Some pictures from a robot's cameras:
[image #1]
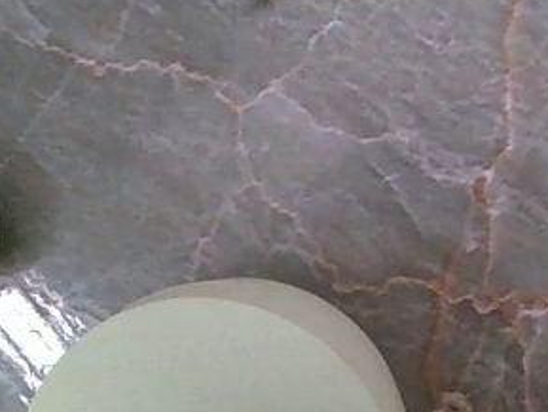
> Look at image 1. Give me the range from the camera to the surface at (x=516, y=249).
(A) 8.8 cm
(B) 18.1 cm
A
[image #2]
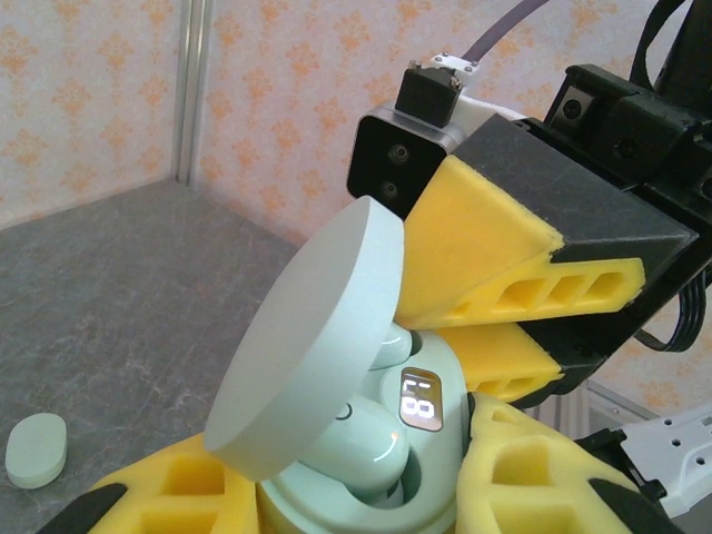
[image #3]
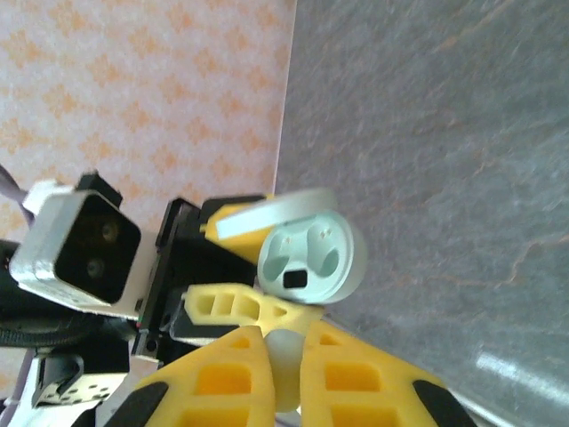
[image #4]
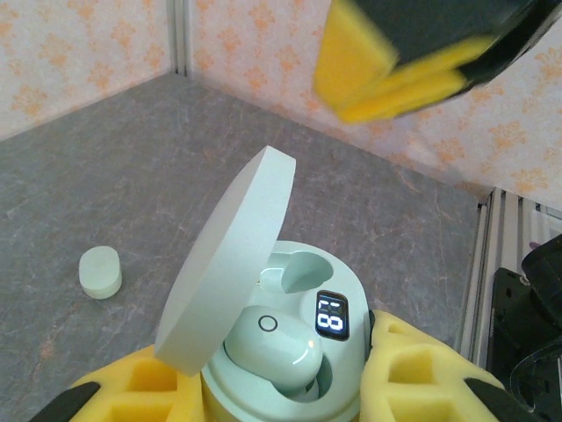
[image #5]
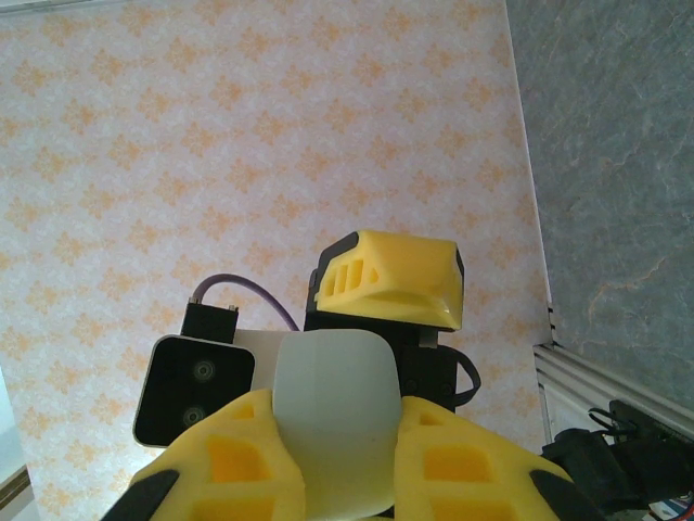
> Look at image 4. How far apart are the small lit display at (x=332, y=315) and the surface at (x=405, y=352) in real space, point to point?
2.0 cm.
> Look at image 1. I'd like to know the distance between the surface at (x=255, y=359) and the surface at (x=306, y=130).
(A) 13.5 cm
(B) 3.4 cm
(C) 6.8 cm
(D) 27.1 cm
B
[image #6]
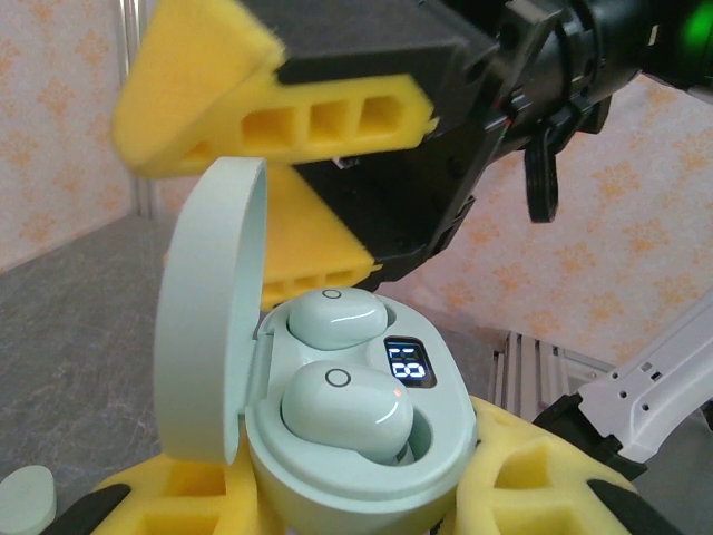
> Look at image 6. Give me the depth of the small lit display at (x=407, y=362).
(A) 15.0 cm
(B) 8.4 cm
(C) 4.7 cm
B
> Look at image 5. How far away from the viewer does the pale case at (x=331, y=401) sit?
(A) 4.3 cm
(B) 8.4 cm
B
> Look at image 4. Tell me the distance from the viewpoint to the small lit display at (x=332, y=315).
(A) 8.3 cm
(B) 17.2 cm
A
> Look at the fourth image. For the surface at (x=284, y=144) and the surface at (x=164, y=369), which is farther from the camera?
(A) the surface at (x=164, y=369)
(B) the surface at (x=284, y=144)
B
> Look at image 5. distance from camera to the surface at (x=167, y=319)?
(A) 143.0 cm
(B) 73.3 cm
B
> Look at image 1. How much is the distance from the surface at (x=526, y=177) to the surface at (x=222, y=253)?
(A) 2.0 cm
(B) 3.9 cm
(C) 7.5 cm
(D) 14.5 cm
B
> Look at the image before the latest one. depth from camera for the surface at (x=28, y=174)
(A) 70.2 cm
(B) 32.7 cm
A
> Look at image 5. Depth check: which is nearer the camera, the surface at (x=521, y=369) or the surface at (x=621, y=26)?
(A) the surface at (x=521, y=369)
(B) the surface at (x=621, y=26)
B
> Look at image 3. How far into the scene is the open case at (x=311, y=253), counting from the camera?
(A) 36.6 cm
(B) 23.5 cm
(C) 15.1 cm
C
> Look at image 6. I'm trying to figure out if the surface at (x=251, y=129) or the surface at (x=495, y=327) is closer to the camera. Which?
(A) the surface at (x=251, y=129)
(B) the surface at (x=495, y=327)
A
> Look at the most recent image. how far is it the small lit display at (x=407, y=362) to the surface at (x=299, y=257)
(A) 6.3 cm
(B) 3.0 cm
A
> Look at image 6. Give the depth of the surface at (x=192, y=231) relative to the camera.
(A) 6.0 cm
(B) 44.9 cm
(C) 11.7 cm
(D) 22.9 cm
A
